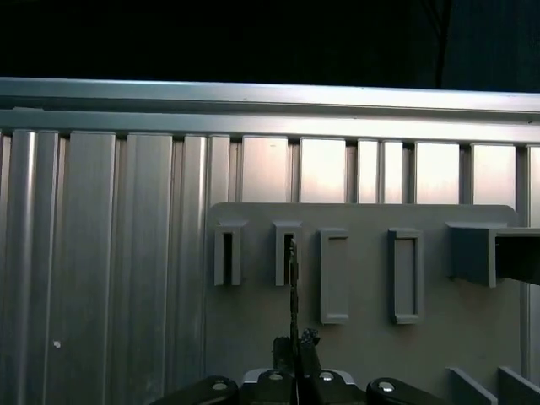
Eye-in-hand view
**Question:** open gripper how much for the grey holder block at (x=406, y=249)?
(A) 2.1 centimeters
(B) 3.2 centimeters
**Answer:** (A)

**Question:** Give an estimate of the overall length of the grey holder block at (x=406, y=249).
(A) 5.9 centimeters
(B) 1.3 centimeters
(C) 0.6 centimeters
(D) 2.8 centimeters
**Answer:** (A)

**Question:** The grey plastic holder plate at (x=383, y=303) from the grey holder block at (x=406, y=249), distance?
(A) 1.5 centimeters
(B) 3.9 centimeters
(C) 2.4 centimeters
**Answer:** (B)

